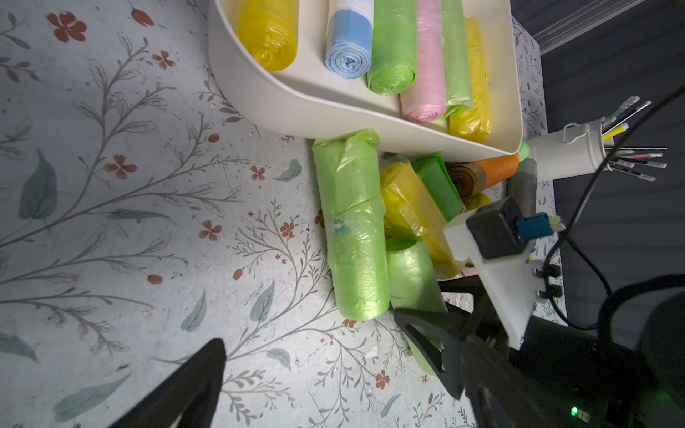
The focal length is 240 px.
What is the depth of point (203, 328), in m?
0.165
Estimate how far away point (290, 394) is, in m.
0.195
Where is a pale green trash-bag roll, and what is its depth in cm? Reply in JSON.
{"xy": [346, 159], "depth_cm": 19.8}
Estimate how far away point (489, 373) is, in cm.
7.8
